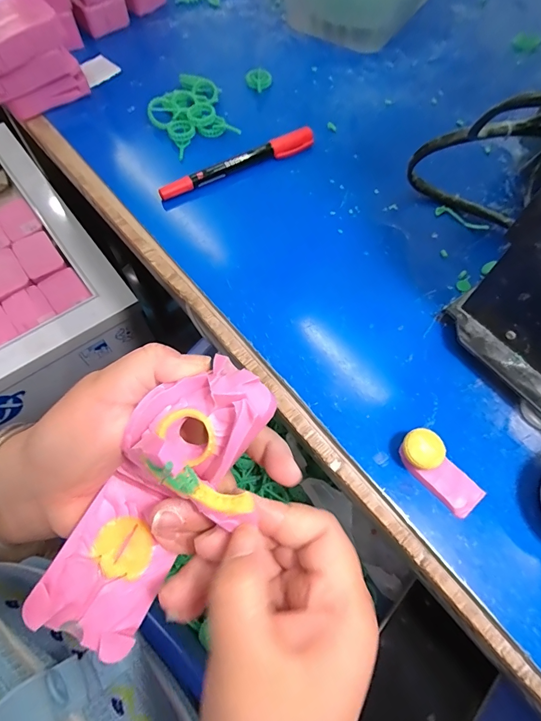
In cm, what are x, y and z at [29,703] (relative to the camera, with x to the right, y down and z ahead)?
(-9.4, 13.4, 14.9)

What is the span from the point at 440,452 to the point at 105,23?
1.705 ft

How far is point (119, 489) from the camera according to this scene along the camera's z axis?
180 millimetres

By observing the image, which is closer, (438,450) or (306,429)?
(438,450)

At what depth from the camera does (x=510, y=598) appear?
18.2cm

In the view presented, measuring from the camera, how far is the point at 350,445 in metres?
0.214

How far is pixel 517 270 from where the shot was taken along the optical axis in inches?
7.63

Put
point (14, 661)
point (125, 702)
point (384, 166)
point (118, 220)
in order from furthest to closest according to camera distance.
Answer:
point (384, 166)
point (118, 220)
point (125, 702)
point (14, 661)

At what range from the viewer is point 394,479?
20.6 centimetres

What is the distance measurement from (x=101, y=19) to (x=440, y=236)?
1.357 ft

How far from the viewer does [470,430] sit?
0.718 feet

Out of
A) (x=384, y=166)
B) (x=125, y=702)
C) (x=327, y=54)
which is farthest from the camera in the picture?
(x=327, y=54)

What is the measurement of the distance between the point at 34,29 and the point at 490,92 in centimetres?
39.7

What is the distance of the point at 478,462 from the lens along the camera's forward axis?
8.27 inches

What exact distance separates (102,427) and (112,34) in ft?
1.502

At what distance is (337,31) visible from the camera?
392 millimetres

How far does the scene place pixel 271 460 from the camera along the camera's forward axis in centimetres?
17.6

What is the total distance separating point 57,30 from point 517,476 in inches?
17.67

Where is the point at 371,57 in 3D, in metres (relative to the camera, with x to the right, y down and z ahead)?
(0.104, -0.312, 0.393)

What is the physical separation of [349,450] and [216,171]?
0.233m

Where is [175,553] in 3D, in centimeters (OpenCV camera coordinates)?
(-4.3, 8.9, 17.6)

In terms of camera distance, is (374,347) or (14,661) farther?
(374,347)

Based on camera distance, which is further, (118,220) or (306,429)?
(118,220)
